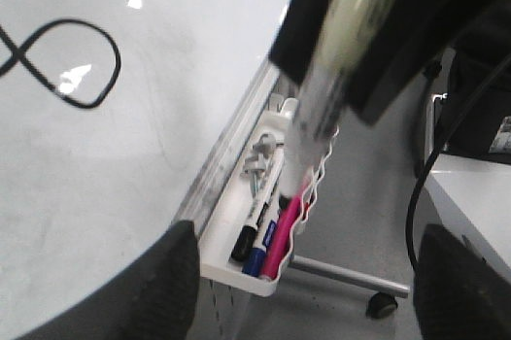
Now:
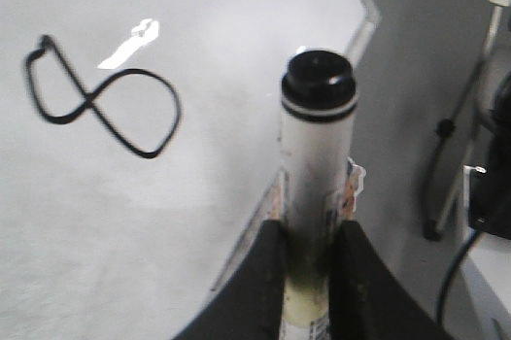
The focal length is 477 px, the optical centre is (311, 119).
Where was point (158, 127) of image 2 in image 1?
[97, 77]
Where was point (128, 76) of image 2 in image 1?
[61, 27]
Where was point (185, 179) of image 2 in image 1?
[130, 128]
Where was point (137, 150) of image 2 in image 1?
[75, 102]
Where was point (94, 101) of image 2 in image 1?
[25, 54]
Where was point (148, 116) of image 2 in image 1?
[83, 67]
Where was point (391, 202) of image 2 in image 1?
[380, 146]
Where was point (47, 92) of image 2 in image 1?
out of view
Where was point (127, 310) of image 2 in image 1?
[77, 256]
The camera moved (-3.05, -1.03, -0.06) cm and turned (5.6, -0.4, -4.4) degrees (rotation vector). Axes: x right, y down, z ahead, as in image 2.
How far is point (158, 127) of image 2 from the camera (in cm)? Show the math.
Match in image 1: (97, 77)
Lens distortion: small
Without the rotation = (97, 77) rotated by (-5.6, 0.4, 4.4) degrees = (104, 108)
Parallax in x = 104 - 158 = -54 px
Pixels from centre = 104 - 311 = -207 px
Depth = (focal length × move right - pixels from centre × move ahead) / parallax = (477 × (-3.05) - (-207) × (-0.06)) / (-54) = (-1454.85 - 12.42) / (-54) = -1467.27 / (-54) = 27.2 cm
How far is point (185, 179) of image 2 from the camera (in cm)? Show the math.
Match in image 1: (130, 128)
Lens distortion: small
Without the rotation = (130, 128) rotated by (-5.6, 0.4, 4.4) degrees = (131, 161)
Parallax in x = 131 - 185 = -54 px
Pixels from centre = 131 - 311 = -180 px
Depth = (focal length × move right - pixels from centre × move ahead) / parallax = (477 × (-3.05) - (-180) × (-0.06)) / (-54) = (-1454.85 - 10.8) / (-54) = -1465.65 / (-54) = 27.1 cm
